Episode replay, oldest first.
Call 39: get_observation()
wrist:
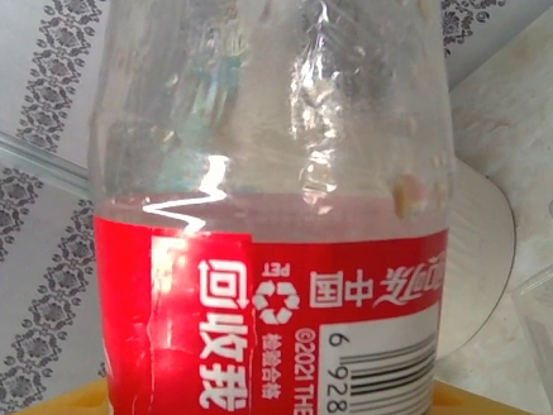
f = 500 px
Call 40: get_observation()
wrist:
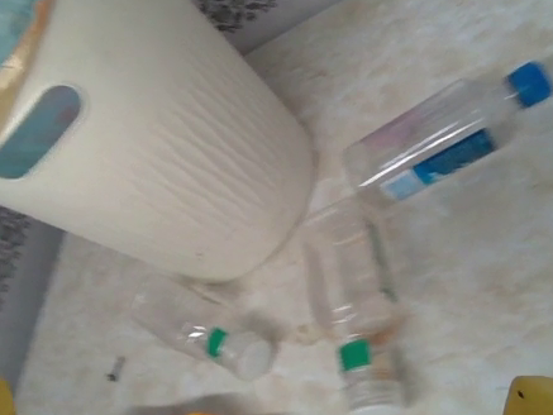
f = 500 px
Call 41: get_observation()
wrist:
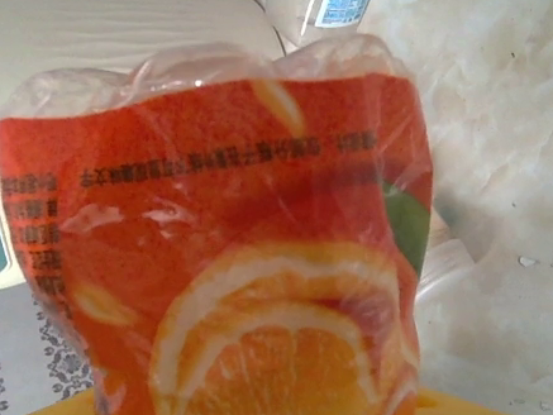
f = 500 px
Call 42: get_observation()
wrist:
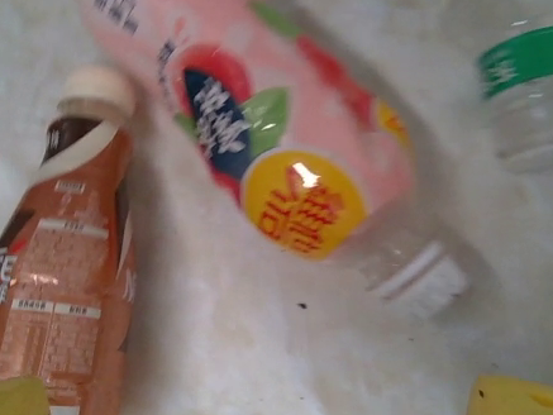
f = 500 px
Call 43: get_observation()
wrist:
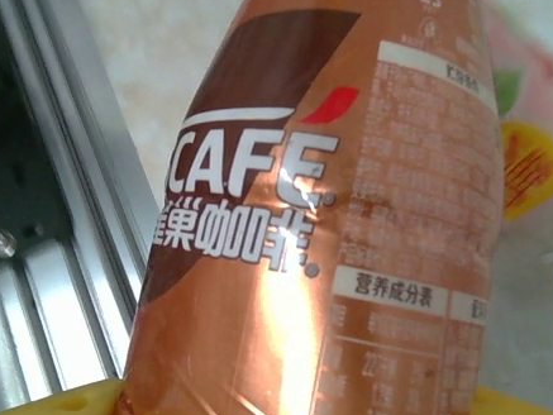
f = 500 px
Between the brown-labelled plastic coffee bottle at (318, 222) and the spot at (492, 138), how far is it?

3.1 cm

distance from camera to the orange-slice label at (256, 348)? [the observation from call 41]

5.8 cm

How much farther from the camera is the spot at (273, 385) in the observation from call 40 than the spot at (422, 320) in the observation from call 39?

37.2 cm

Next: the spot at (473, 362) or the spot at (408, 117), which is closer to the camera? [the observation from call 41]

The spot at (408, 117)

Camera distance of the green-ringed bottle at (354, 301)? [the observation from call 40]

36.7 cm

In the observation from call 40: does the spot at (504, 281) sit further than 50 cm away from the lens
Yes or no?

No

